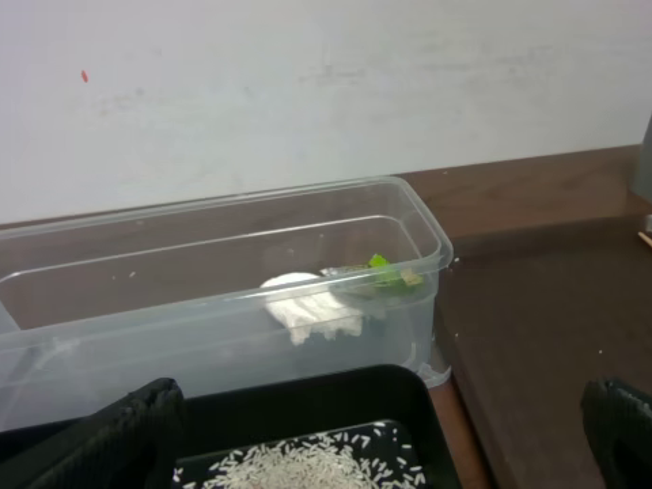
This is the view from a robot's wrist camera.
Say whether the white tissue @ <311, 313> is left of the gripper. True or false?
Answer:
true
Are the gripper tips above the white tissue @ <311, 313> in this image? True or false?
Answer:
False.
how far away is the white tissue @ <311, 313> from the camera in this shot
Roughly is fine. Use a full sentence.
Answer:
The white tissue @ <311, 313> sits 258 millimetres from the camera.
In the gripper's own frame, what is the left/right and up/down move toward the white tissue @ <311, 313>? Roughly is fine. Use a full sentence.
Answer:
The in-plane displacement from the gripper axis to the white tissue @ <311, 313> amounts to 41 millimetres left and 77 millimetres down.
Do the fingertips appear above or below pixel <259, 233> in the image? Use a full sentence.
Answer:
The fingertips appear below pixel <259, 233> in the image.
